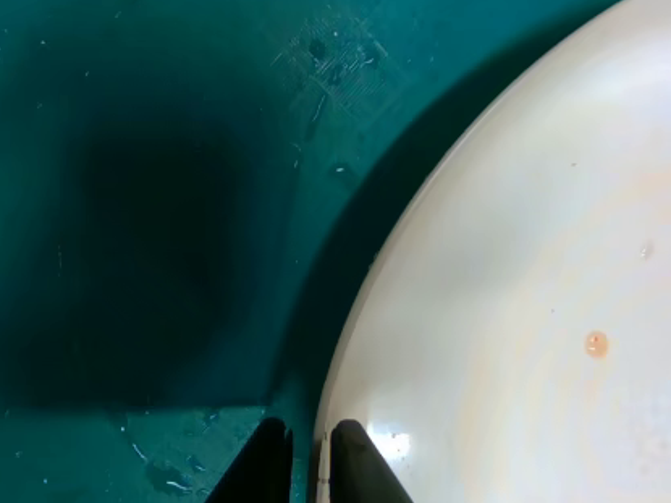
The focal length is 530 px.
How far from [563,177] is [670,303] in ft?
0.139

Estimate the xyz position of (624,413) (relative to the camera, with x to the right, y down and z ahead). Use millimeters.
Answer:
(68, 38, 125)

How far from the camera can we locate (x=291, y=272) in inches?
4.01

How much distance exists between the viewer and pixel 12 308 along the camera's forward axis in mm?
92

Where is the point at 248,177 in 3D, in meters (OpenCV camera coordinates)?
(-0.016, -0.014, 0.096)

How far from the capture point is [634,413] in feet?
0.414

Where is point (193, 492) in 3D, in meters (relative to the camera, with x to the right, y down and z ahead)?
(-0.030, 0.050, 0.107)

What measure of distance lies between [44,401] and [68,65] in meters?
0.062

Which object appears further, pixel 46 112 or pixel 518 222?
pixel 518 222

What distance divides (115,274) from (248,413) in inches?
1.51

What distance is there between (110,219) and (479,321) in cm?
7.6

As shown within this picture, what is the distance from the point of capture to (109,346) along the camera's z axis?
9.7 centimetres

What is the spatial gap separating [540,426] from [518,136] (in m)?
0.065

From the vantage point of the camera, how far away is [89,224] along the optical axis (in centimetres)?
9.2

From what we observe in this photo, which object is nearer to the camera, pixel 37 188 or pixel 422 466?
pixel 37 188

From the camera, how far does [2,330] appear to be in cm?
9.3

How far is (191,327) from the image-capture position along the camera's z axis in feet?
0.328

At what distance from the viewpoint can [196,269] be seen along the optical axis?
0.098m

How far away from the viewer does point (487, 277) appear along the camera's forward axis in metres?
0.110

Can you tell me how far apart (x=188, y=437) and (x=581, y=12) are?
116 millimetres

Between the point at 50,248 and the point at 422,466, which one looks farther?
the point at 422,466
